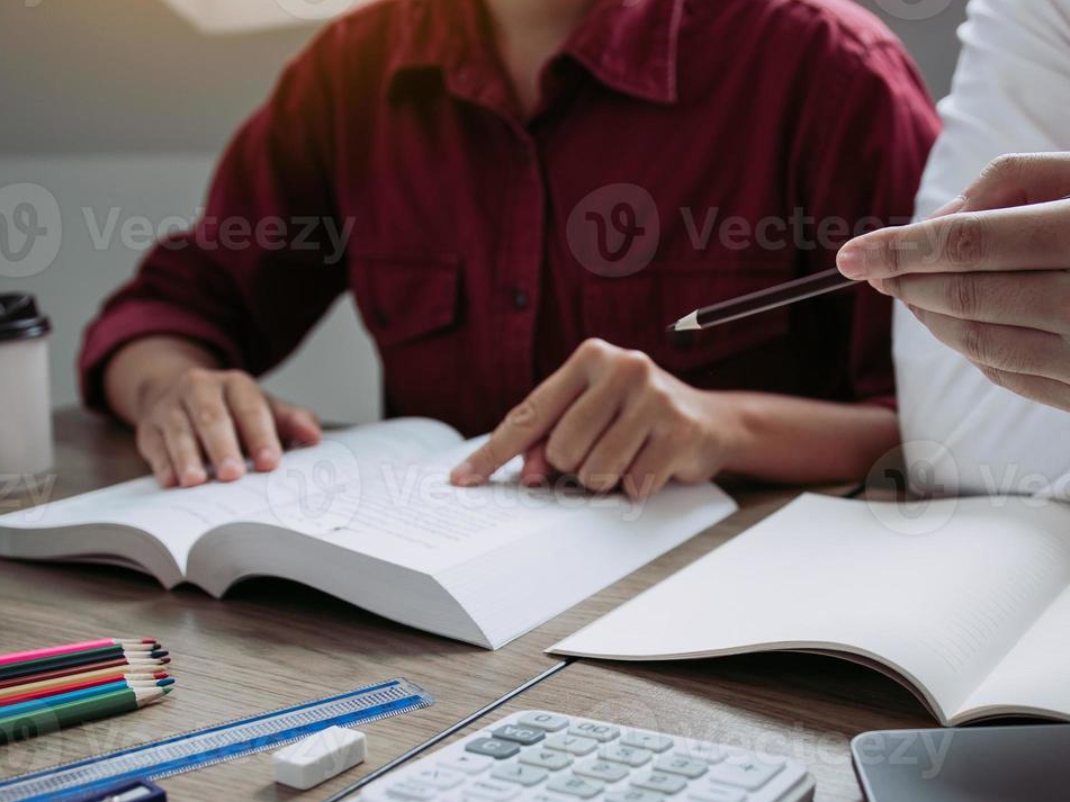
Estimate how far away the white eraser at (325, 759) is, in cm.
49.1
